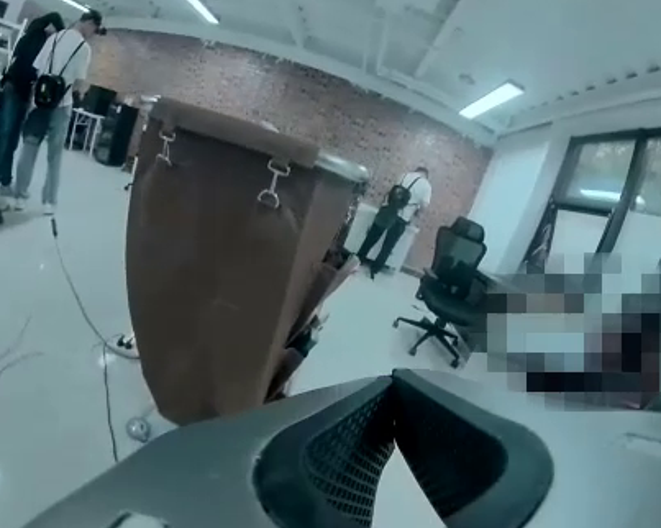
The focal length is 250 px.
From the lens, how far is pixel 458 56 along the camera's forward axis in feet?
6.290

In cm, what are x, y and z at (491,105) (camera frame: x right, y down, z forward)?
(170.2, -174.5, 201.1)

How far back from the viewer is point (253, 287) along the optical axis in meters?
0.397

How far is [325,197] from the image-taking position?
1.150 ft

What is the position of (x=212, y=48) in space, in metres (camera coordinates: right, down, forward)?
(-2.165, -3.504, 3.210)

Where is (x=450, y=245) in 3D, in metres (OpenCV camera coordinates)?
(1.027, -0.154, 1.958)

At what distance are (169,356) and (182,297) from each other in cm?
18.5

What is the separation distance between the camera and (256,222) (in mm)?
358

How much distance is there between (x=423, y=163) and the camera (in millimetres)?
3307

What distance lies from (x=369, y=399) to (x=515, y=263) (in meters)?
3.104

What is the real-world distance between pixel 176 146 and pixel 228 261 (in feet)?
0.634

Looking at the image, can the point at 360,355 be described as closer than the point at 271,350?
No

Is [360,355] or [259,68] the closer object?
[360,355]

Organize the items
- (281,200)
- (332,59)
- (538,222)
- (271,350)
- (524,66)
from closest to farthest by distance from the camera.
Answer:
(281,200), (271,350), (524,66), (538,222), (332,59)

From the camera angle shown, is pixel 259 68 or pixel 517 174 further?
pixel 259 68

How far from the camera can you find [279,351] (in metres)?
0.459

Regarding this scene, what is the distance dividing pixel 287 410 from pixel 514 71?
3.228 meters

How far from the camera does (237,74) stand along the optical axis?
3.288 metres

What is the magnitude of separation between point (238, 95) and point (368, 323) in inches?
150.82

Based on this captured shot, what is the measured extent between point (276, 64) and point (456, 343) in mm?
4489

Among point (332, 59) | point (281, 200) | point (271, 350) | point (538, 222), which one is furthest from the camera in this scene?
point (332, 59)

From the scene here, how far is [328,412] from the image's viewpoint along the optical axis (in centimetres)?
7.5

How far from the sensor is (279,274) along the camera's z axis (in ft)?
1.234
